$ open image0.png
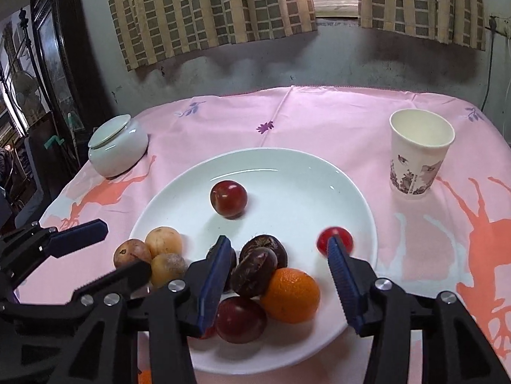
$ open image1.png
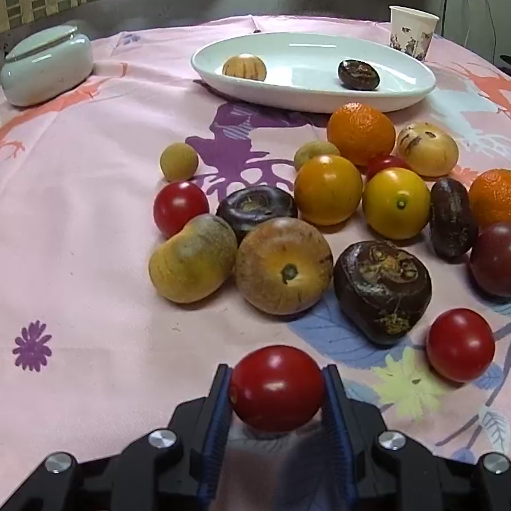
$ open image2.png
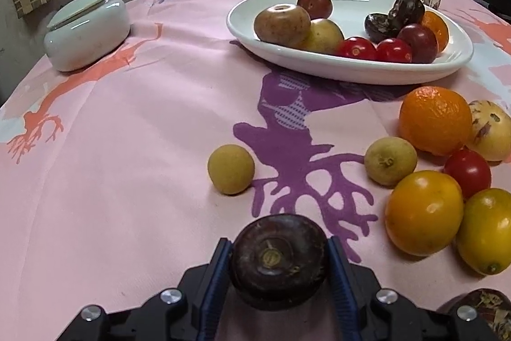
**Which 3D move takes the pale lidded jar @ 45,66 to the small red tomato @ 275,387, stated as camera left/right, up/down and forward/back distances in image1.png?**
28.6 centimeters right / 30.1 centimeters down / 20.1 centimeters back

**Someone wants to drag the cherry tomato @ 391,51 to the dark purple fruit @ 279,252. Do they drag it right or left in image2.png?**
Left

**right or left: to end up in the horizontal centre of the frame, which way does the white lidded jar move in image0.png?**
Right

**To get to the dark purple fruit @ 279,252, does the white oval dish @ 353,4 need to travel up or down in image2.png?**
Down

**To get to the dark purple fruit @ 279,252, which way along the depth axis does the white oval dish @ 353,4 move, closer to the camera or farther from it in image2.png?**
Closer

